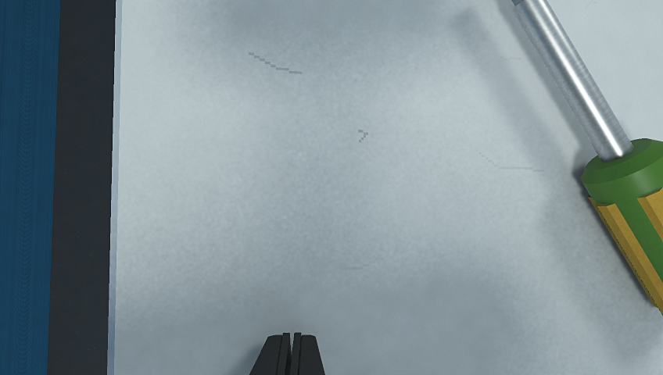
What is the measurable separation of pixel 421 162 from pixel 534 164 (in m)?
0.04

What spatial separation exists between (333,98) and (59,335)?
0.86 metres

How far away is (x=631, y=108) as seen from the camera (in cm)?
14.0

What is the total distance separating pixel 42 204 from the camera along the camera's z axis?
28.55 inches

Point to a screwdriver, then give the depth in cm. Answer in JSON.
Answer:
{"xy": [619, 162], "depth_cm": 11.5}

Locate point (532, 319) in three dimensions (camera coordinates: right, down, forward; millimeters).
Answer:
(61, 40, 123)

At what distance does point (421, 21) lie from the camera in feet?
0.41

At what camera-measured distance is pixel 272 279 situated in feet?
0.35

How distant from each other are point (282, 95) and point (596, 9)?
11.4 centimetres

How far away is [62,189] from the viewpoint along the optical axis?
0.77 m

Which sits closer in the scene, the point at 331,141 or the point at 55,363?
the point at 331,141

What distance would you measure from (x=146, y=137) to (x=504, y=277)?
108 mm

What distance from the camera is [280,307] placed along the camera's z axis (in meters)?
0.11

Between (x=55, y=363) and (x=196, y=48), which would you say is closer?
(x=196, y=48)

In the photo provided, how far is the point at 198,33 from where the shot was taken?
0.11 m

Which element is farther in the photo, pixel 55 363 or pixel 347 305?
pixel 55 363

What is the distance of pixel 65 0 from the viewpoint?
80.4cm

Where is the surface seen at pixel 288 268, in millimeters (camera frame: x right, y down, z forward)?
(-11, 21, 107)
